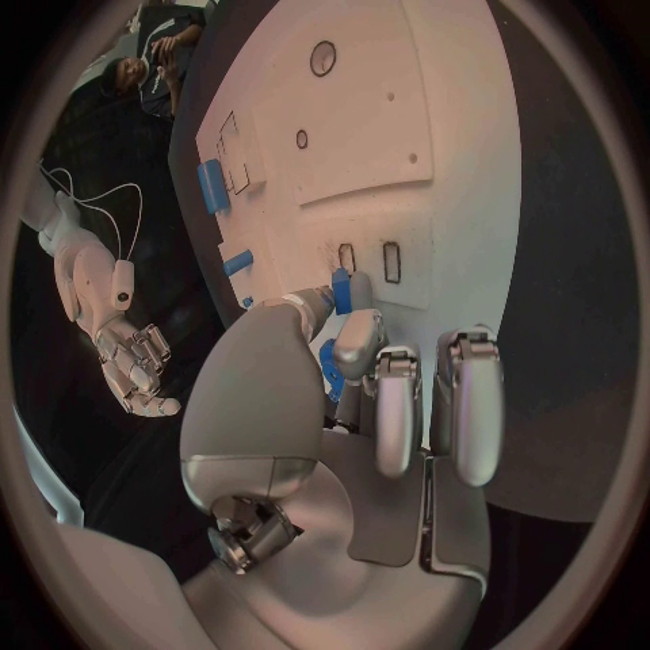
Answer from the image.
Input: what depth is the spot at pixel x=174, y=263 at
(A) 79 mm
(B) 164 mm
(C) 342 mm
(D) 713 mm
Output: (D) 713 mm
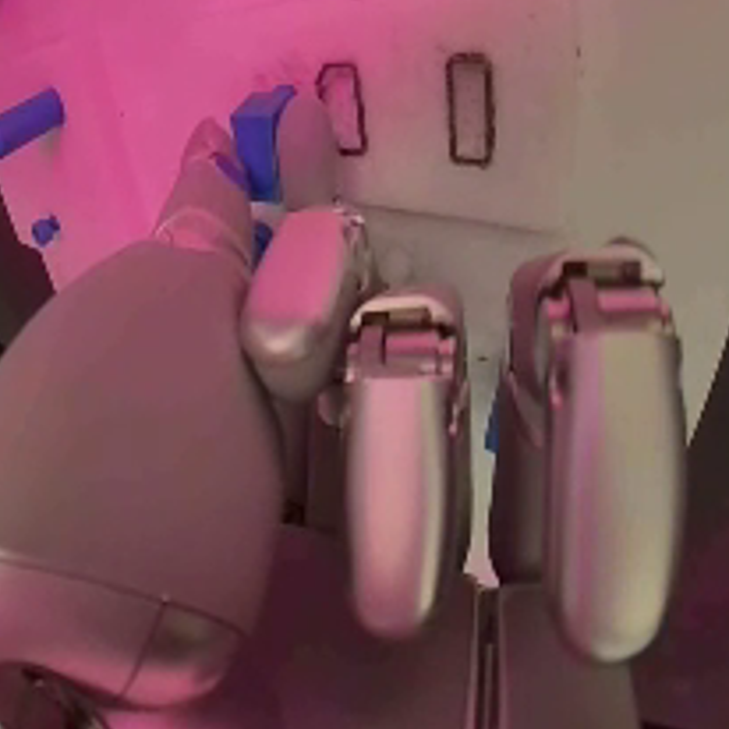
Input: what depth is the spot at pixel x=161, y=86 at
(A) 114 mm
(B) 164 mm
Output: (B) 164 mm
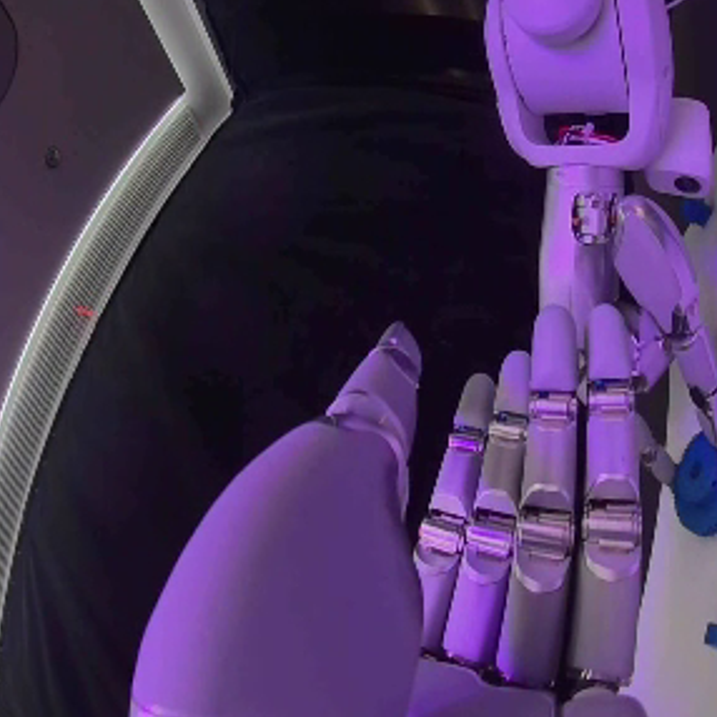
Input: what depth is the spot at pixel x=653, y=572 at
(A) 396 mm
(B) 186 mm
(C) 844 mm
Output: (B) 186 mm
